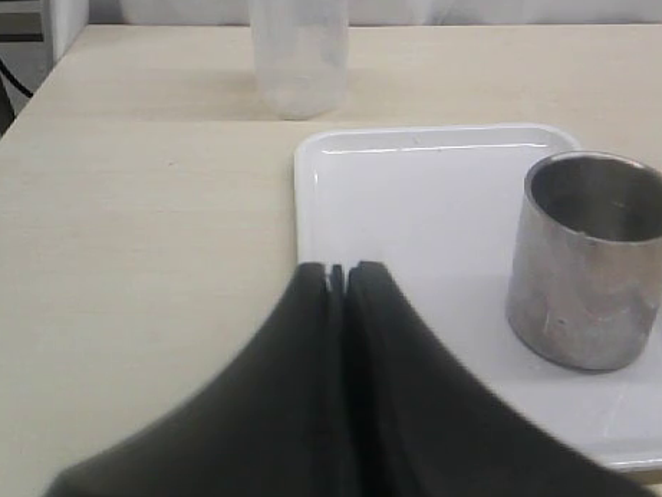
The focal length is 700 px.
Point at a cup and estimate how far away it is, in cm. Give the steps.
Position in the image: (598, 259)
Edge pixels: (557, 363), (618, 158)
Apparent size = √((618 - 557)² + (363 - 158)²) = 214 px
True size ≈ 10.5 cm
Distance from the camera = focal length × true size / apparent size = 700 × 10.5 / 214 = 34.3 cm
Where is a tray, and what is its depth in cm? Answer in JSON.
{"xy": [411, 206], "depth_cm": 44.7}
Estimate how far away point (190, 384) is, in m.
0.34
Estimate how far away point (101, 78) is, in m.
0.59
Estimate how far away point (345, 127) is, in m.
0.52
